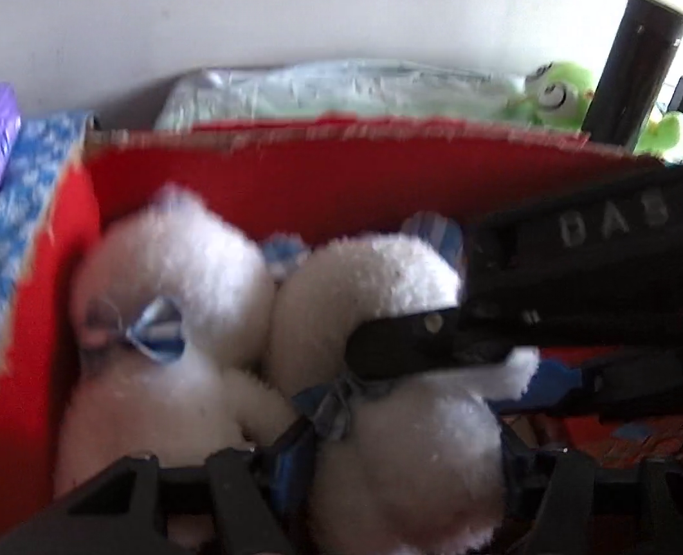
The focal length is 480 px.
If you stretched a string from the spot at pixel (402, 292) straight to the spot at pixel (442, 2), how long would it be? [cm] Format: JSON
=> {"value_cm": 51.5}
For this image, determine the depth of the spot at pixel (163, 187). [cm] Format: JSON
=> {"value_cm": 18.9}
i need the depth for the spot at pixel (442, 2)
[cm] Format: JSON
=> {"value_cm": 51.2}
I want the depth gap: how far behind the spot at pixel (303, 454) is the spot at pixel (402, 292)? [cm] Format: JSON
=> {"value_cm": 2.1}
